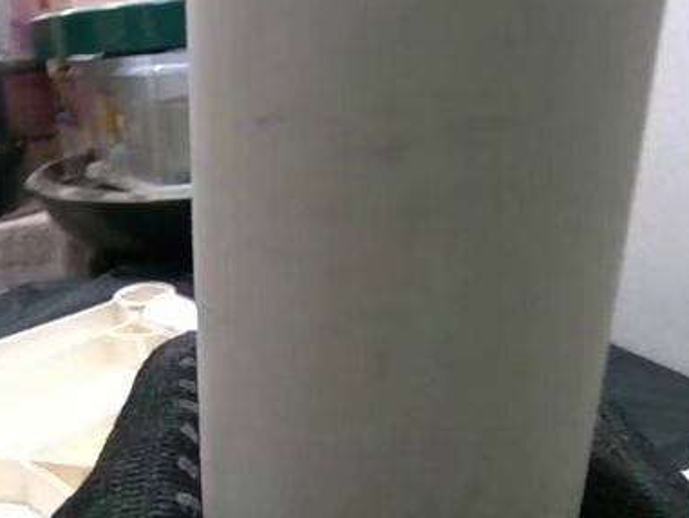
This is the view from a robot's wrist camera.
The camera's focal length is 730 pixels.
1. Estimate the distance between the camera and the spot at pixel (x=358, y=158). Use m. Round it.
0.06 m
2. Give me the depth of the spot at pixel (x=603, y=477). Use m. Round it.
0.06 m
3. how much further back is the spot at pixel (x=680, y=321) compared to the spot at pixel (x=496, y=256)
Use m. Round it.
0.57 m
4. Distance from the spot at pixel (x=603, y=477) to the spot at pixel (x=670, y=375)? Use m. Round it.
0.60 m
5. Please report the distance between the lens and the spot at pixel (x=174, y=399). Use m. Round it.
0.07 m
